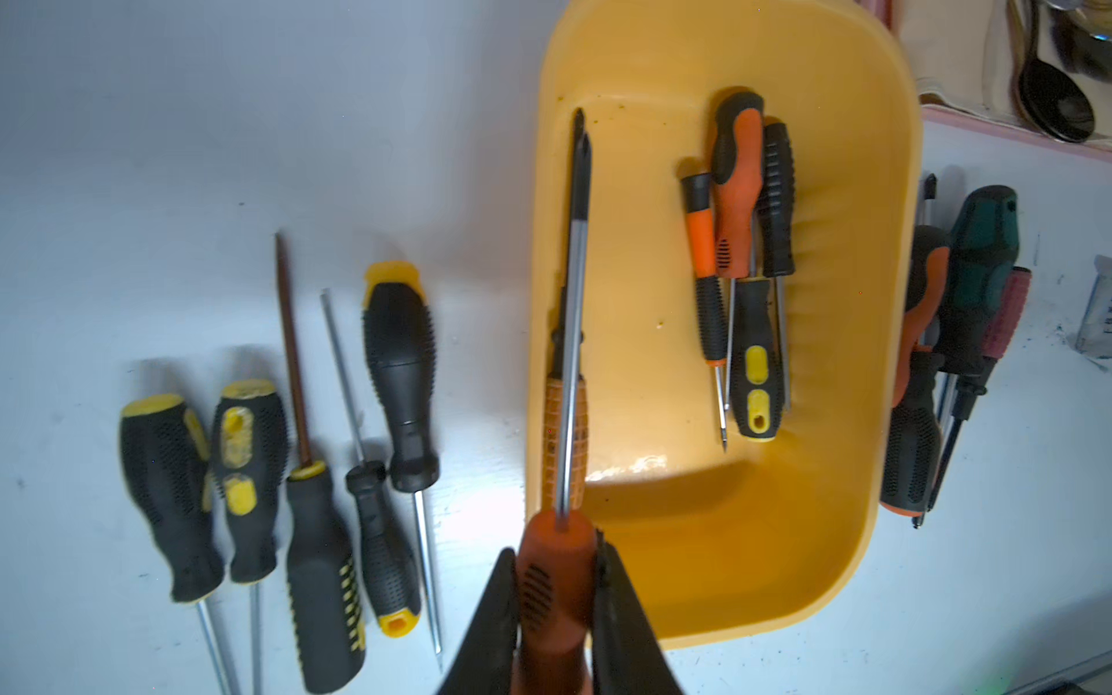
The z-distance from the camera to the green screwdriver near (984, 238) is 22.9cm.
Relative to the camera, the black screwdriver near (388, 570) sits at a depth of 17.7cm.
